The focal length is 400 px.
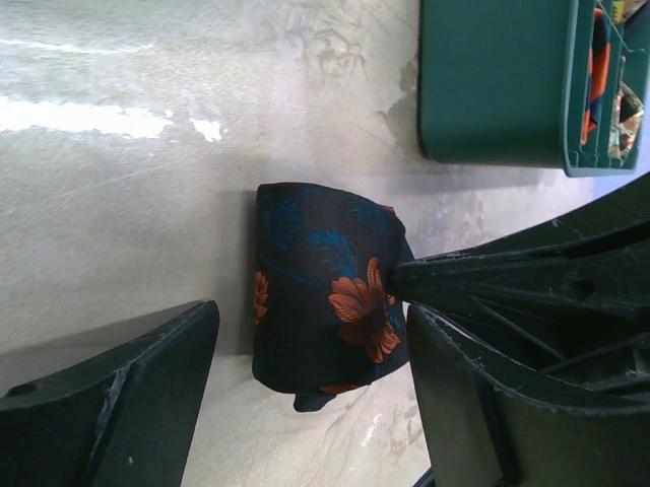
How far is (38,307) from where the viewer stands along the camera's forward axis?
0.111 metres

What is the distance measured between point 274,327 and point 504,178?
29.7 cm

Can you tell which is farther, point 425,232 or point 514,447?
point 425,232

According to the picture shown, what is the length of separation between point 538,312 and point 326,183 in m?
0.110

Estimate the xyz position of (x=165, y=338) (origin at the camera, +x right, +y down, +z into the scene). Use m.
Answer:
(-0.044, 0.024, 0.105)

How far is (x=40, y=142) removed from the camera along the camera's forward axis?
10.7 centimetres

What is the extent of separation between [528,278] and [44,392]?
0.150 meters

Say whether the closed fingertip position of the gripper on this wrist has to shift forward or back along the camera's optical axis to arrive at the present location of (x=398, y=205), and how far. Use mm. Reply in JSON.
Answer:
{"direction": "forward", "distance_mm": 91}

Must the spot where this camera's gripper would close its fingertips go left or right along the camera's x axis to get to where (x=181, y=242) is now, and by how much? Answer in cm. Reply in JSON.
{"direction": "left", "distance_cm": 4.5}

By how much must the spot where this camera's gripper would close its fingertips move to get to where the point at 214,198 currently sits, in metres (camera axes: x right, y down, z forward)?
(-0.036, -0.043, 0.000)

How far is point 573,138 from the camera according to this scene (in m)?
0.277

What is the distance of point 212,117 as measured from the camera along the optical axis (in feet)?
0.472

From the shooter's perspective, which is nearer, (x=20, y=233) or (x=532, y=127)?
(x=20, y=233)

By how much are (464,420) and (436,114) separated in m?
0.187

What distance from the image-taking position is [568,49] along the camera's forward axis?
174 millimetres

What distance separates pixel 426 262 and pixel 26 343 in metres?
0.147

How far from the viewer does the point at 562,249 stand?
0.485ft

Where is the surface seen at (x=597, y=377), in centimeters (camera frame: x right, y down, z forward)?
(10.3, 5.1, 15.2)

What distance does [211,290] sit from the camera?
0.152 meters

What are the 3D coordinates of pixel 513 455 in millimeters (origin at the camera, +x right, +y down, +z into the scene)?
(30, 34, 64)

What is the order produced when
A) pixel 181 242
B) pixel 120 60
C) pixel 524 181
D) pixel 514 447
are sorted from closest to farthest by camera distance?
pixel 514 447
pixel 120 60
pixel 181 242
pixel 524 181

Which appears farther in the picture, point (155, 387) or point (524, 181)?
point (524, 181)

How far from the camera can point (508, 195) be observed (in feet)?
1.232

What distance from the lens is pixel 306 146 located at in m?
0.179

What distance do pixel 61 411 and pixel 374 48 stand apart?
8.04 inches

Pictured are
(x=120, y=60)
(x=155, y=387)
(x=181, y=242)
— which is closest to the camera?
(x=155, y=387)

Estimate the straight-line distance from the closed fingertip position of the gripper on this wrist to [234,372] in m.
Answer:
0.046
